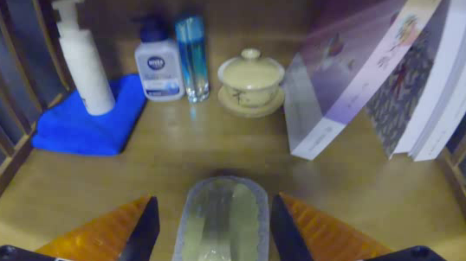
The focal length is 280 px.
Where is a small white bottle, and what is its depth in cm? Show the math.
Location: (158, 50)
Endpoints: (135, 61), (180, 55)
Size in the image = sqrt((180 - 135)**2 + (61 - 55)**2) = 45 px
True size ~ 5.9 cm
Distance from the camera = focal length * true size / size in the image = 280 * 5.9 / 45 = 36.7 cm
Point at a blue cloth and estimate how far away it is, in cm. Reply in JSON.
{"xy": [73, 132], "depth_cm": 30.8}
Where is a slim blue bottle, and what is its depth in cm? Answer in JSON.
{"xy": [188, 27], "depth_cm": 31.1}
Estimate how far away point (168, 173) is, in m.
0.280
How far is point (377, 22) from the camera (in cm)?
20.2
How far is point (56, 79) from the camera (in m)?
0.385
